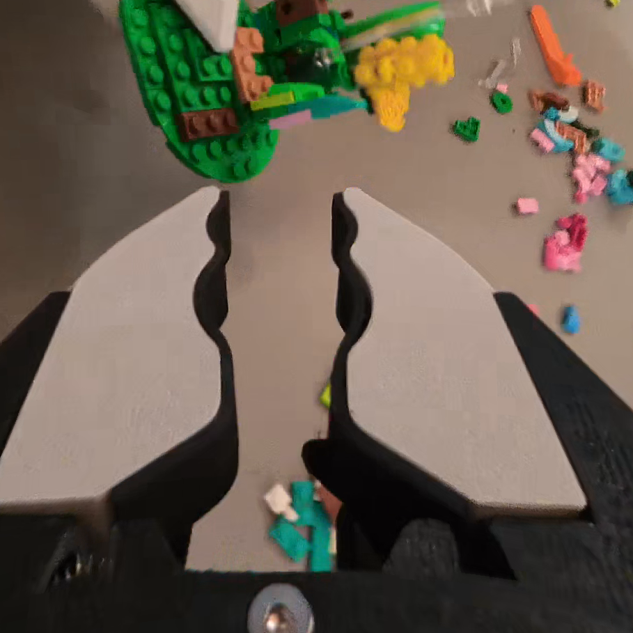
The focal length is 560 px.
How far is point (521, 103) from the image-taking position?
37.6 cm

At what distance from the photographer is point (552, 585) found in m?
0.062

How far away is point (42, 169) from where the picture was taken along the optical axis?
0.231 meters

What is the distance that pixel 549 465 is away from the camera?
0.238ft

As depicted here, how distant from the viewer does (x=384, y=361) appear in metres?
0.084

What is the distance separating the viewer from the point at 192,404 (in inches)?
3.01

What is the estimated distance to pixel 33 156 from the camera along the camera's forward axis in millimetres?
231
